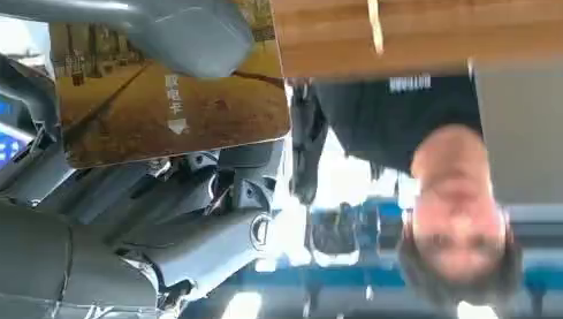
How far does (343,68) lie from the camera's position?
0.24 metres

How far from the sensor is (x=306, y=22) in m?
0.22

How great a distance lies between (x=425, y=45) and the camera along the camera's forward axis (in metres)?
0.24

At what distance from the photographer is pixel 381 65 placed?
0.792 feet

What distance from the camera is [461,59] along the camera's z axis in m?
0.23

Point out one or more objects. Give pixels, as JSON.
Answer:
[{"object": "hotel key card", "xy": [132, 105]}]

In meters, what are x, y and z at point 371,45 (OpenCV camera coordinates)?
(0.042, -0.054, 0.238)

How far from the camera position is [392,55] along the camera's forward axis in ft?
0.79

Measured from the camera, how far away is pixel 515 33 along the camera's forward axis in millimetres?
229

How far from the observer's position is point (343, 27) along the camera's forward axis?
8.85 inches

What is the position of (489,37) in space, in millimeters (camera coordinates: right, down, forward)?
(93, -56, 231)
